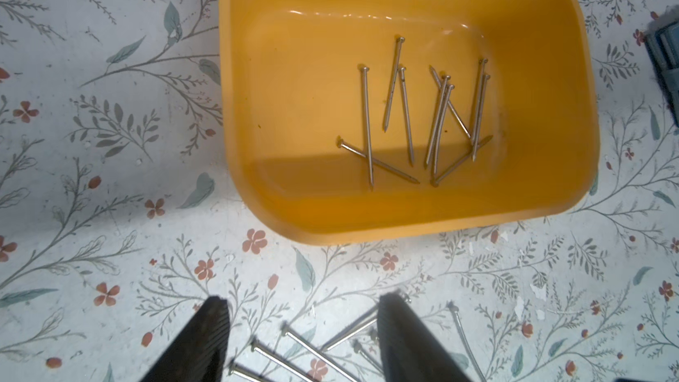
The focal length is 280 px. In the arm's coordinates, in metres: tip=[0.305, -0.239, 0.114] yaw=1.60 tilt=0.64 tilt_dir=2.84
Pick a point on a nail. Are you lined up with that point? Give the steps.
Nail: at (257, 346)
Going straight down, the gripper lands at: (265, 249)
Gap right in the picture ≈ -0.005 m
Gap up in the picture ≈ -0.059 m
Picture right, in the arm's axes = (cos(yaw), sin(yaw)) = (cos(1.60), sin(1.60)) = (-0.029, 1.000)
Picture up, in the arm's axes = (-sin(yaw), cos(yaw)) = (-1.000, -0.029)
Move = gap right × picture right + gap up × picture up = -0.005 × (-0.029, 1.000) + (-0.059) × (-1.000, -0.029) = (0.059, -0.003) m
Target = tip + move = (0.305, -0.239) + (0.059, -0.003) = (0.364, -0.242) m
Length of the move = √(0.059² + (-0.003)²) = 0.059 m
Lined up (within 0.02 m)? 0.059 ≥ 0.02, so no
